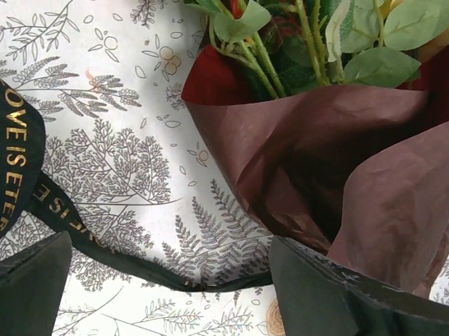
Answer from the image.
| the black ribbon @ (0, 149) lateral side vs the fingertips | left |
| remaining stroke from fingertips to the black ribbon @ (0, 149) (centimeters) | 6 |
